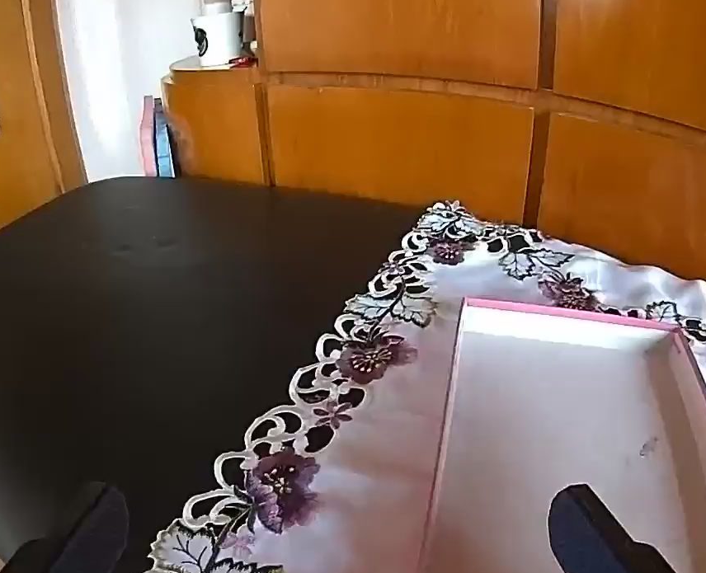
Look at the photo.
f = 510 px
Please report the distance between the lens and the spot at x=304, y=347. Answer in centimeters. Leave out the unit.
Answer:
39.8
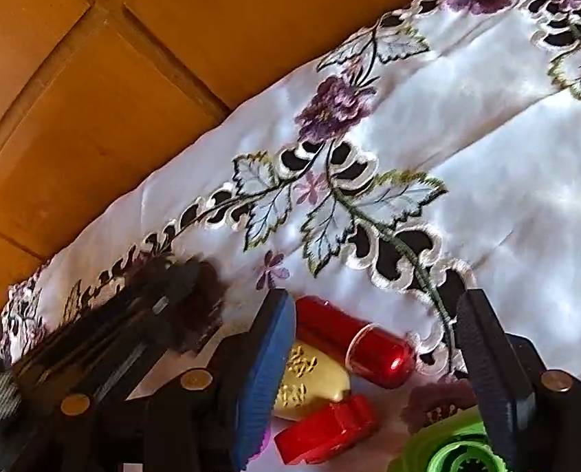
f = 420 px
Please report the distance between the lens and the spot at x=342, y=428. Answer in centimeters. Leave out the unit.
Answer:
17.0
